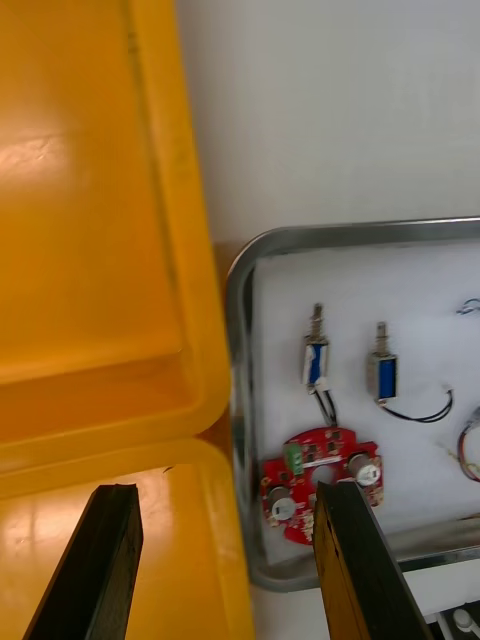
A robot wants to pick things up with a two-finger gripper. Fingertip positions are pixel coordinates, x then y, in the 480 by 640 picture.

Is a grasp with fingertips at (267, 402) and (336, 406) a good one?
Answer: No

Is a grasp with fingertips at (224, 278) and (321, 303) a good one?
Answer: No

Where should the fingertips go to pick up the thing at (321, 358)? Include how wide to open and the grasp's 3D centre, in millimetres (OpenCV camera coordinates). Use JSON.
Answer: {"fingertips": [[282, 349], [337, 347]], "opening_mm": 38, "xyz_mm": [53, 25, 259]}

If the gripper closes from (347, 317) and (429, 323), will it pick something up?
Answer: No

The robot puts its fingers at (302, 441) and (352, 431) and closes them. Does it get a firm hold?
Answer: No

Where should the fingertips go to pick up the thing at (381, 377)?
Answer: [[353, 372], [402, 366]]

